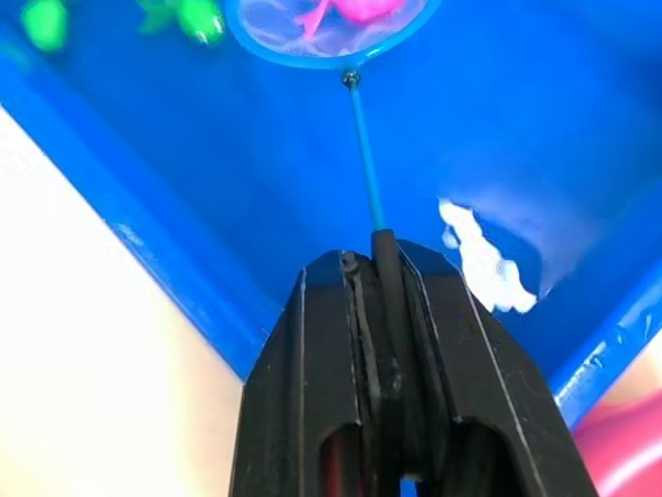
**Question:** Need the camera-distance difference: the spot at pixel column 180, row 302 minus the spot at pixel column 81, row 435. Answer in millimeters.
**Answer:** -90 mm

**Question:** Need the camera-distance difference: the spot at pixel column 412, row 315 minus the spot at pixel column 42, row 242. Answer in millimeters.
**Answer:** -167 mm

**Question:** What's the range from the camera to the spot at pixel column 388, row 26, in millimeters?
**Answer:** 163 mm

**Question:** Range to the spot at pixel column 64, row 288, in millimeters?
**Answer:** 232 mm

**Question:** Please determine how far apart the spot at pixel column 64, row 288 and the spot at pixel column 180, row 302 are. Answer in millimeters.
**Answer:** 137 mm

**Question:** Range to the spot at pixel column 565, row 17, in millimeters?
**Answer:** 211 mm

